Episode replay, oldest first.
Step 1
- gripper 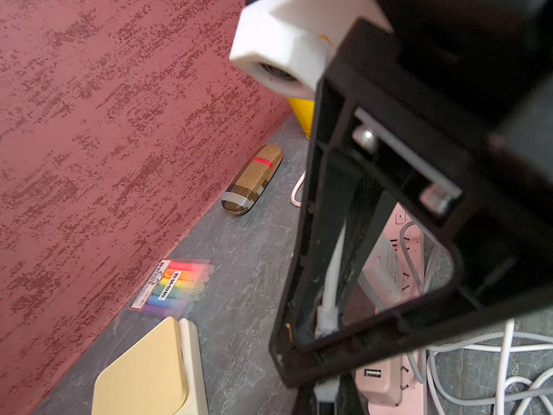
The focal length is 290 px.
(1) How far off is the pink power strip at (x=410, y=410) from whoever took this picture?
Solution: 7.9 inches
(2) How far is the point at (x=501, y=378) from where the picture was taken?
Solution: 7.7 inches
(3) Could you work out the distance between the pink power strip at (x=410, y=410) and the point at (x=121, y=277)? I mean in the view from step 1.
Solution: 21.5 inches
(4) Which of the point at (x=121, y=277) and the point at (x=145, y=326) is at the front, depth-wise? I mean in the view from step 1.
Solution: The point at (x=145, y=326)
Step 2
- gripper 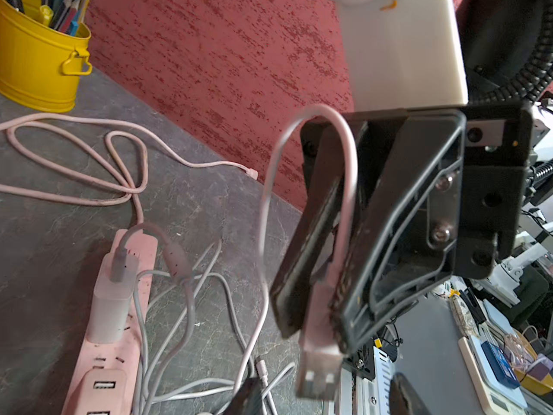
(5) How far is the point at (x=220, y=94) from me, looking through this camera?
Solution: 28.4 inches
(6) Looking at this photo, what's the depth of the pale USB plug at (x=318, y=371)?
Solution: 2.9 inches
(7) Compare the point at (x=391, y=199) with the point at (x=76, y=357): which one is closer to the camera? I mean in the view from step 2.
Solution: The point at (x=391, y=199)
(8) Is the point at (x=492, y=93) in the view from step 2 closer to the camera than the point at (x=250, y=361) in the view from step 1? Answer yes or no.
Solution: Yes
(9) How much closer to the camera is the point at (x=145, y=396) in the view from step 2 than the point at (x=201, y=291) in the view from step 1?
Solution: 7.5 inches
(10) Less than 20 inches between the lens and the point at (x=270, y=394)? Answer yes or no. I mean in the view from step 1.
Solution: Yes
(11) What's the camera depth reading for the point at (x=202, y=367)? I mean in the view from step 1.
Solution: 15.0 inches
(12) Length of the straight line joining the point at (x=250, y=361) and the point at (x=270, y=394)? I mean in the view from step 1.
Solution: 1.9 inches
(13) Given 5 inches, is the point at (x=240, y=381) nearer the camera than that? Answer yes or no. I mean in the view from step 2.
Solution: No
